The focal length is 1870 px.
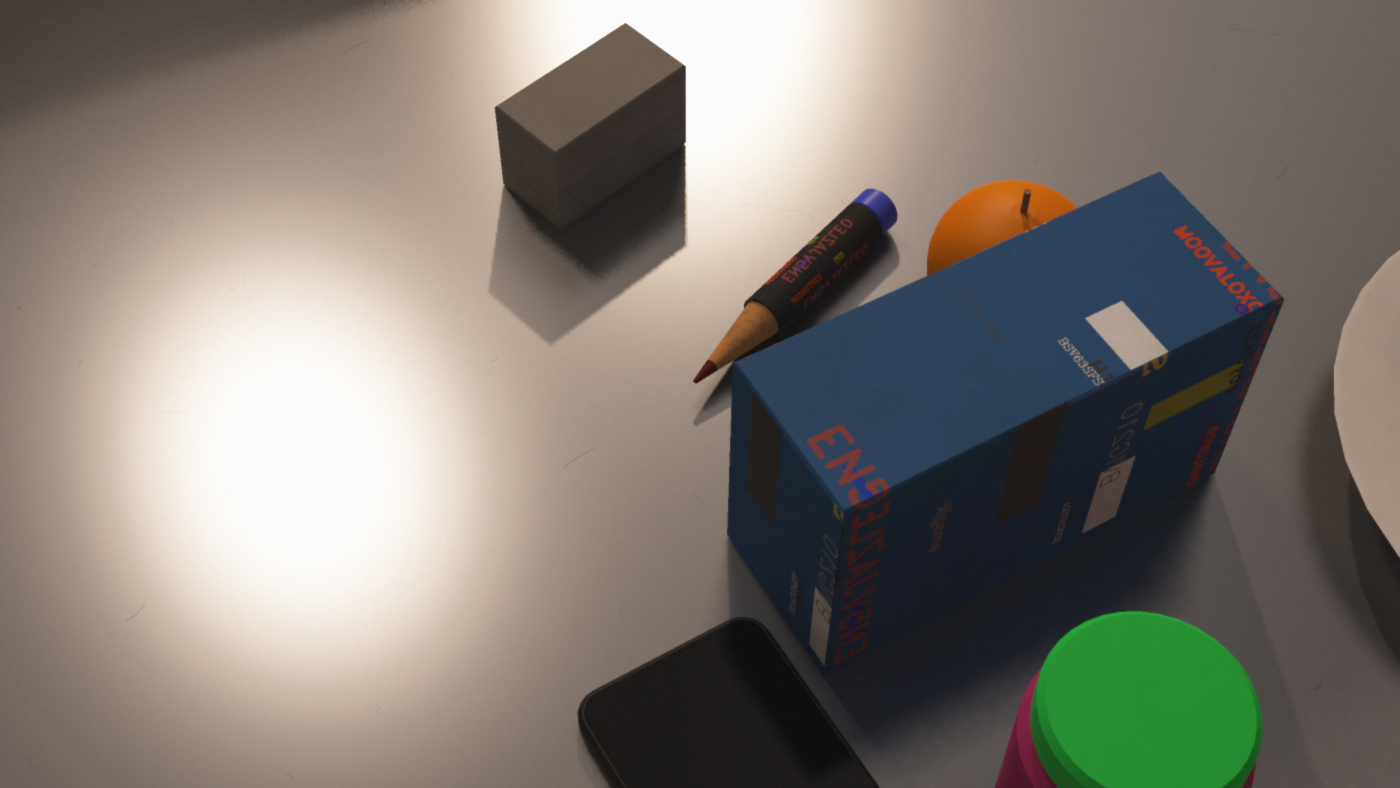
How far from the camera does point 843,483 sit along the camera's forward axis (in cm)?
52.9

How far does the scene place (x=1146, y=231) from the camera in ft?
1.924

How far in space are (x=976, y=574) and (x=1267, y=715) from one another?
0.331 feet

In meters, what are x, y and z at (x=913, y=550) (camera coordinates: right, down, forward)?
(0.064, 0.047, 0.565)

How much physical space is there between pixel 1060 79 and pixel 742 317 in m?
0.190

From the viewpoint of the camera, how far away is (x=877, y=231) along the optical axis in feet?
2.292

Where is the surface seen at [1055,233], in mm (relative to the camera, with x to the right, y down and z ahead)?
(111, -50, 586)

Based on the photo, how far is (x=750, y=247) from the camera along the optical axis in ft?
2.325

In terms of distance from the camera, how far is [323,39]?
2.544ft

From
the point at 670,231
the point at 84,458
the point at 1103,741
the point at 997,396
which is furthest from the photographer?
the point at 670,231

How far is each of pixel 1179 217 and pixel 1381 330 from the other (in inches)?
4.69

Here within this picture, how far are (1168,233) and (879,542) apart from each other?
0.138 m

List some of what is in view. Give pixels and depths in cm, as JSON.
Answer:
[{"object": "marker", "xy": [805, 277], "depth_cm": 67.9}, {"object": "block", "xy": [592, 124], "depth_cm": 68.8}]

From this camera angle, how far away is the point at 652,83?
70.1cm

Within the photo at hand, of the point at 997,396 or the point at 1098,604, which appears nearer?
the point at 997,396

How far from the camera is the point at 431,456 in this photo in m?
0.651

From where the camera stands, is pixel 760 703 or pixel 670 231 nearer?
pixel 760 703

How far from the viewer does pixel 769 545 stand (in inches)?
23.41
